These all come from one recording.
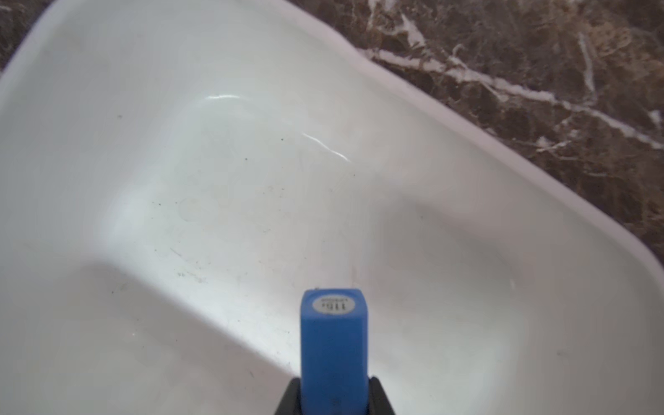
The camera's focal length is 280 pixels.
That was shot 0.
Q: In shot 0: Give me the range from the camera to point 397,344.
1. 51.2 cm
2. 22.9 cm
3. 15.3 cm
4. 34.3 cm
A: 3. 15.3 cm
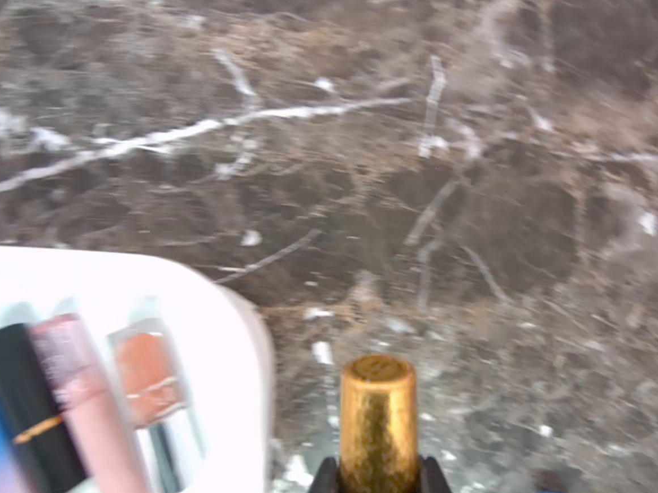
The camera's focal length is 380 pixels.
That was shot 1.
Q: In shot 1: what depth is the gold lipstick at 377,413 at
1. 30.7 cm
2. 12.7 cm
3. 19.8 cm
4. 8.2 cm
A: 4. 8.2 cm
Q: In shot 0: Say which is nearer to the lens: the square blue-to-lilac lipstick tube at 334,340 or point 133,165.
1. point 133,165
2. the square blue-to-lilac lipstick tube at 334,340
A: 2. the square blue-to-lilac lipstick tube at 334,340
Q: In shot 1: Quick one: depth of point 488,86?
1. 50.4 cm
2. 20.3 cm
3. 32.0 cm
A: 2. 20.3 cm
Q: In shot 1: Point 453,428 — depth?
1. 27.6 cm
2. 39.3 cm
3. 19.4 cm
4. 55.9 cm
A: 3. 19.4 cm
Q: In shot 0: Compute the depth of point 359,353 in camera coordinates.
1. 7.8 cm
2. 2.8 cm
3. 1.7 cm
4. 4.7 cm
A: 1. 7.8 cm
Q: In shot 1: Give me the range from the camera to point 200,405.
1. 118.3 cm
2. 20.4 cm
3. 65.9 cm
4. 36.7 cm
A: 2. 20.4 cm
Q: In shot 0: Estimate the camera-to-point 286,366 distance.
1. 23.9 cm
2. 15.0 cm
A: 2. 15.0 cm
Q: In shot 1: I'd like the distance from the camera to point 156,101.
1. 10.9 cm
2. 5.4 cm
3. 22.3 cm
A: 3. 22.3 cm
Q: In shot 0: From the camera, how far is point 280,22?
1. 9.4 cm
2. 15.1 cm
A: 1. 9.4 cm
